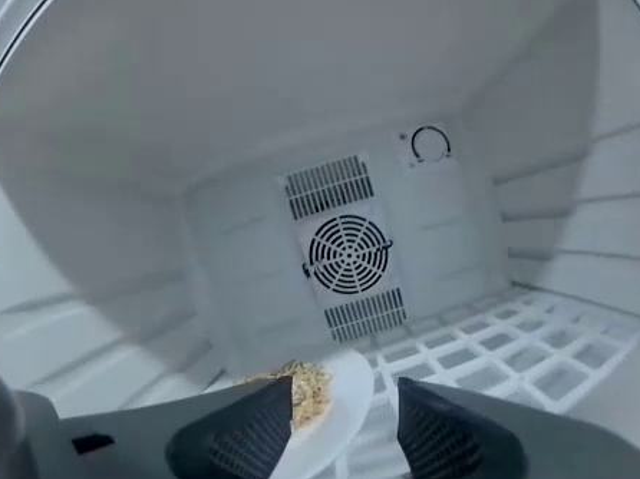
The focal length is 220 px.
> Width of the fan grille near (x=349, y=250) greater than 4 cm? Return a boolean.
true
